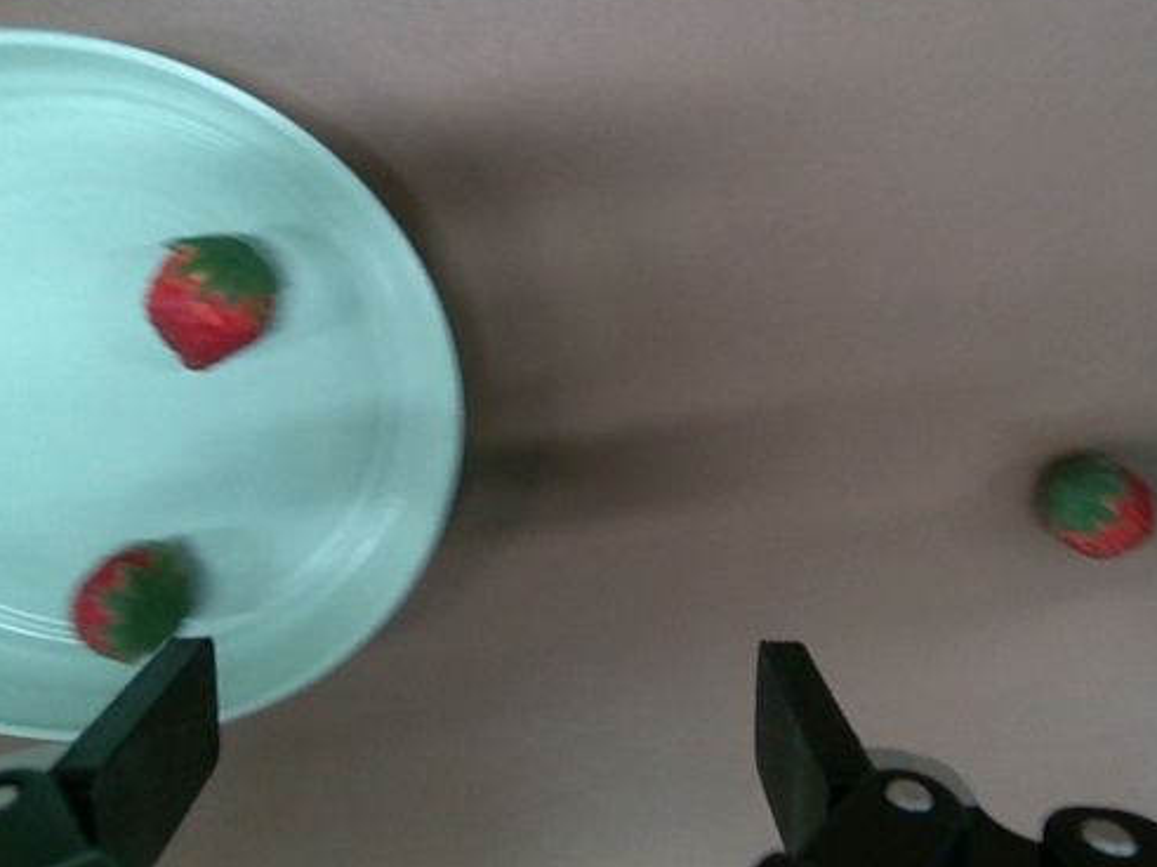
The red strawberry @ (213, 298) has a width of 0.032 meters.
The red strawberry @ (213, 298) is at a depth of 0.228 meters.
